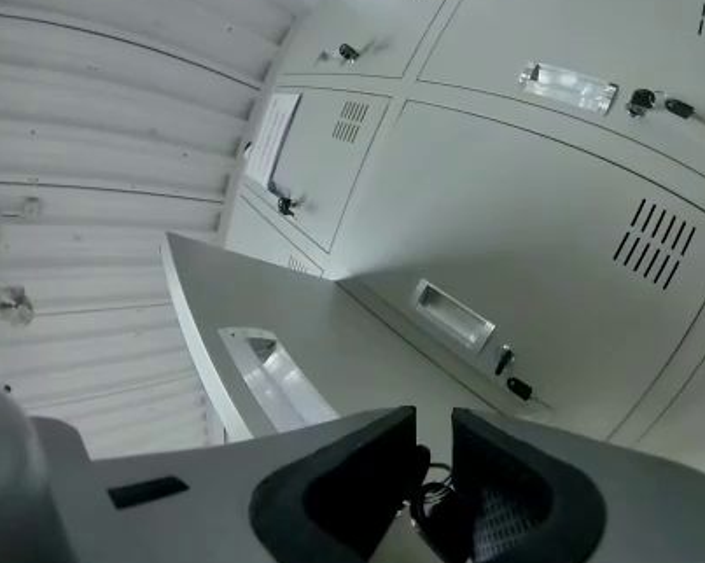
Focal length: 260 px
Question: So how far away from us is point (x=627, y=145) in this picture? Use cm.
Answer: approximately 14.0 centimeters

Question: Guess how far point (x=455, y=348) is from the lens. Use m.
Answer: approximately 0.281 meters

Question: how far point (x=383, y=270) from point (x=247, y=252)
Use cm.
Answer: approximately 43.7 centimeters

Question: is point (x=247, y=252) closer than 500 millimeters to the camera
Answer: no

